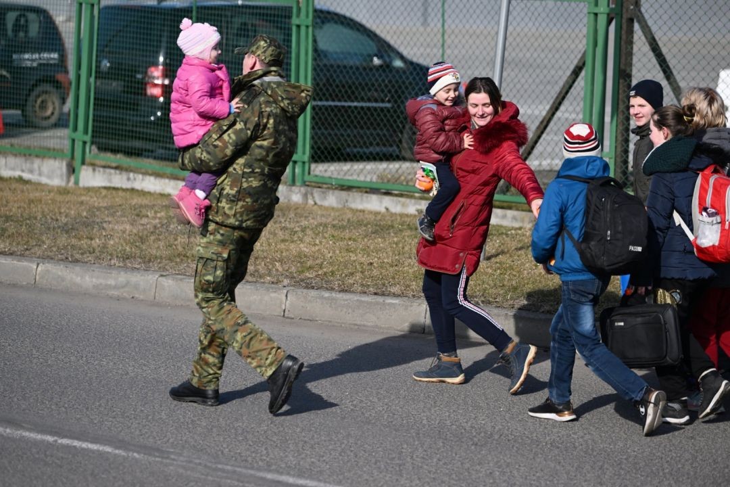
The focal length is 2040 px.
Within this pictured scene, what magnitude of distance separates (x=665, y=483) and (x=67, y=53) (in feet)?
65.2

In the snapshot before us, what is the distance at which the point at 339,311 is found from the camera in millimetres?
14484

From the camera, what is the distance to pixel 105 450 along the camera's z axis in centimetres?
905

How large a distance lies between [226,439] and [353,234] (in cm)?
931

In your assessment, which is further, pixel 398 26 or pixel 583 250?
pixel 398 26

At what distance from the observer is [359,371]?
12109 mm

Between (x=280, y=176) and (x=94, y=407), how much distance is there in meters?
1.50

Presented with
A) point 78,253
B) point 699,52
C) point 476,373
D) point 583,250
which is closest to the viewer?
point 583,250

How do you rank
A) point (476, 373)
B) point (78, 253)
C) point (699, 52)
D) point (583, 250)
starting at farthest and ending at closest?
1. point (699, 52)
2. point (78, 253)
3. point (476, 373)
4. point (583, 250)

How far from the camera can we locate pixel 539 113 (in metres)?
33.0

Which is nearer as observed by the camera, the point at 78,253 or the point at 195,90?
the point at 195,90

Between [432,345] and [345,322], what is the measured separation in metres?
1.15

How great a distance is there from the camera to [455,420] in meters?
10.4

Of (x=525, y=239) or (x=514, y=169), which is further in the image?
(x=525, y=239)

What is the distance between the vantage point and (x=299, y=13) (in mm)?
22187

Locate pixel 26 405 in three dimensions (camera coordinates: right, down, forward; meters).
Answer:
(-1.70, 0.81, 10.26)

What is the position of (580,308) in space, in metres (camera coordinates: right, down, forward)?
(1.06, 0.32, 9.98)

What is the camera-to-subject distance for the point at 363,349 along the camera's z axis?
43.1 ft

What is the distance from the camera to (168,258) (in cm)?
1652

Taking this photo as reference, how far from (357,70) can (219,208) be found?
13.5m

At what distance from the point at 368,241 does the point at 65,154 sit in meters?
8.21

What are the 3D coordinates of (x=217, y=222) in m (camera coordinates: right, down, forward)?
(-0.72, -0.10, 9.96)

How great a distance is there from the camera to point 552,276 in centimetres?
1559
